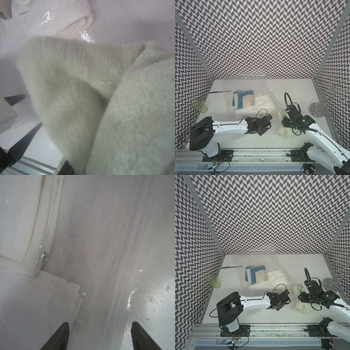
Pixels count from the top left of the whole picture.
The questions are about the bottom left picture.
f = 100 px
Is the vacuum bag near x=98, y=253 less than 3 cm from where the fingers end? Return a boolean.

false

